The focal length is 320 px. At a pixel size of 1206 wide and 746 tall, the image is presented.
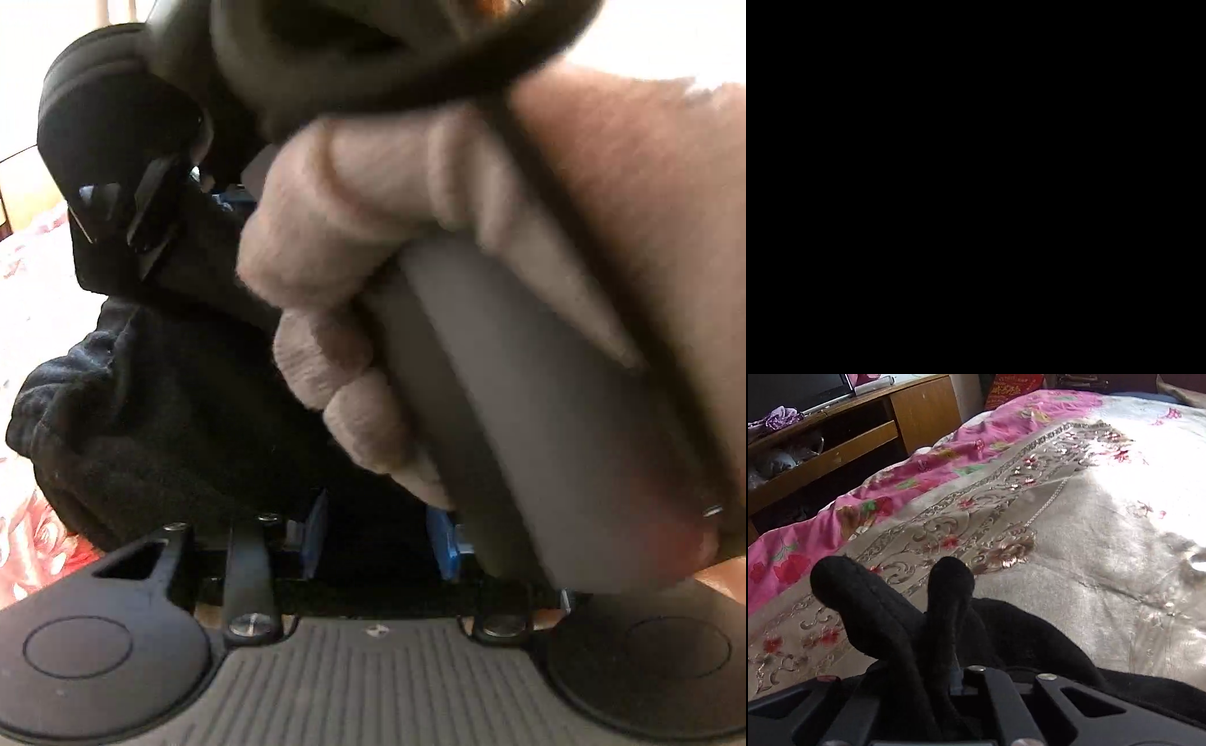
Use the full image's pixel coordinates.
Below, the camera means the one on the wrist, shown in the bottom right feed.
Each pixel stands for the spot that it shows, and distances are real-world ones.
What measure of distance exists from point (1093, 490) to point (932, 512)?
9.07 inches

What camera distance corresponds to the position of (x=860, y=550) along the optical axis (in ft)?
1.399

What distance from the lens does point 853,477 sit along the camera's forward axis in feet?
3.532

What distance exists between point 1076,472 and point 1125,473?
0.272 feet

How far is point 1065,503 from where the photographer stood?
0.394 m

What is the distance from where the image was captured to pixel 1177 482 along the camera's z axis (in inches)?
16.77

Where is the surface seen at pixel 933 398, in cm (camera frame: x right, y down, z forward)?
(-15.9, -66.5, 120.8)

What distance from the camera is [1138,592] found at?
26.6cm

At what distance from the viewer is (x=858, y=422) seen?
109.4 centimetres

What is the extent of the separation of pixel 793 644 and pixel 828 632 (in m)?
0.044

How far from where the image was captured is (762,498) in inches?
31.42

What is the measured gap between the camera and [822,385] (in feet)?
3.713

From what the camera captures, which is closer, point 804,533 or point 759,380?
point 804,533

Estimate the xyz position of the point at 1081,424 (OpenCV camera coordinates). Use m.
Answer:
(0.261, -0.325, 0.708)

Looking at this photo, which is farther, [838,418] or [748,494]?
[838,418]

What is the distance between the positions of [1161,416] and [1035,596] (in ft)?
2.630

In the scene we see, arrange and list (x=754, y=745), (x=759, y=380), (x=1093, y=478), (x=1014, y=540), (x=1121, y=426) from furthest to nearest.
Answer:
1. (x=759, y=380)
2. (x=1121, y=426)
3. (x=1093, y=478)
4. (x=1014, y=540)
5. (x=754, y=745)

